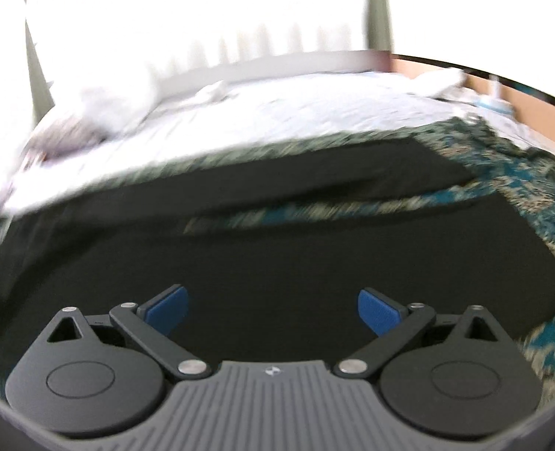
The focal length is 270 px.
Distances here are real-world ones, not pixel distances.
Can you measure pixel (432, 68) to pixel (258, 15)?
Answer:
Pixel (432, 68) and pixel (258, 15) sit about 1007 mm from each other.
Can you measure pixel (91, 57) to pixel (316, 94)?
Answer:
Pixel (91, 57) and pixel (316, 94) sit about 1424 mm from each other.
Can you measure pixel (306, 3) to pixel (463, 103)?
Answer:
Pixel (306, 3) and pixel (463, 103) sit about 1138 mm from each other.
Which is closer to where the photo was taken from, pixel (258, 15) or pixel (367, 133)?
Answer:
Of pixel (258, 15) and pixel (367, 133), the lower depth value goes to pixel (367, 133).
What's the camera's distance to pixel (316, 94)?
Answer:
The camera is separated from pixel (316, 94) by 979 mm.
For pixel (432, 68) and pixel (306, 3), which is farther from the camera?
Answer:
Of pixel (432, 68) and pixel (306, 3), the camera is farther from pixel (306, 3).
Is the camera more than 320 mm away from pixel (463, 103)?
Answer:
Yes.
